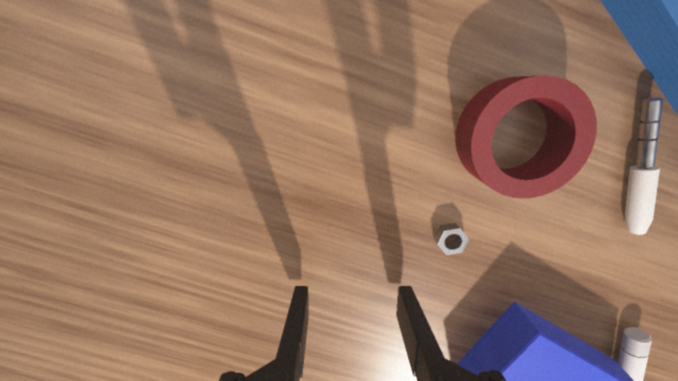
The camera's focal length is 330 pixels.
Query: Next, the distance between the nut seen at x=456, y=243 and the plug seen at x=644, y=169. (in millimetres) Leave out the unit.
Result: 85
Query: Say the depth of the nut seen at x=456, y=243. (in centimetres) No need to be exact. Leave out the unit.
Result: 16
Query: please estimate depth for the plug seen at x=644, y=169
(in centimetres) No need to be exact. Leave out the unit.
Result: 14
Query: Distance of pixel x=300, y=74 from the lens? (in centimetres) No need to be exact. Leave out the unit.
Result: 14
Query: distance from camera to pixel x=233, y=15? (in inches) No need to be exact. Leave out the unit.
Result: 5
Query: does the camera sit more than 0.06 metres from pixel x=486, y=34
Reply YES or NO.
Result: YES
